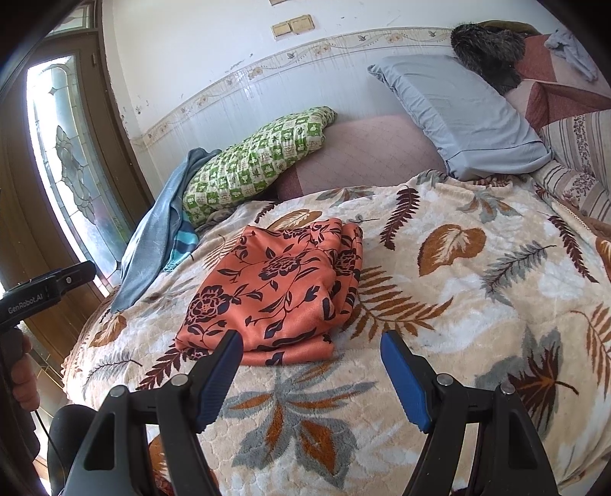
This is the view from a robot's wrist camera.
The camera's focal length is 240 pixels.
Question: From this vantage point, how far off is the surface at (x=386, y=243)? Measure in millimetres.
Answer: Around 399 mm.

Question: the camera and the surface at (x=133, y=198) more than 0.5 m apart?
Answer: yes

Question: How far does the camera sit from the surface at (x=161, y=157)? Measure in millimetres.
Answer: The depth is 1048 mm.

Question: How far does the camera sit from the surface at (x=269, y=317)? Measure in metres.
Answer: Approximately 0.250 m.

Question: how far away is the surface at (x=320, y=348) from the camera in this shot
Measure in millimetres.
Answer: Depth: 222 mm.

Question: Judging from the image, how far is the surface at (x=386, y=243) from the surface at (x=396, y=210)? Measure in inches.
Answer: The distance is about 5.4 in.

